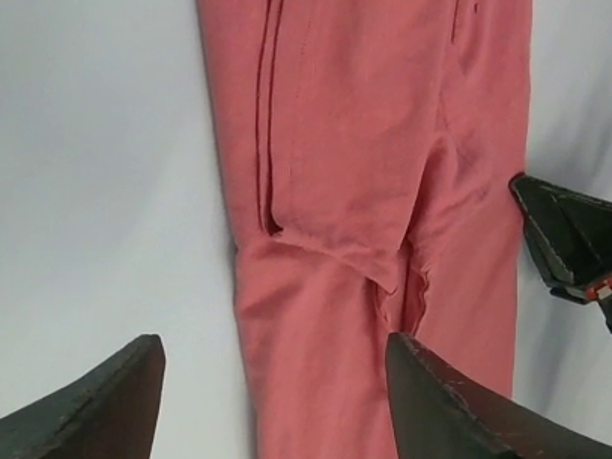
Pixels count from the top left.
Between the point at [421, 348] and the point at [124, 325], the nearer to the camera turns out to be the point at [421, 348].
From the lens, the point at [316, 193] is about 26.9 centimeters away.
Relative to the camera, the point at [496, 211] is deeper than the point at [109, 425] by 28.3 centimeters.
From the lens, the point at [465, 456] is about 8.8 centimeters away.
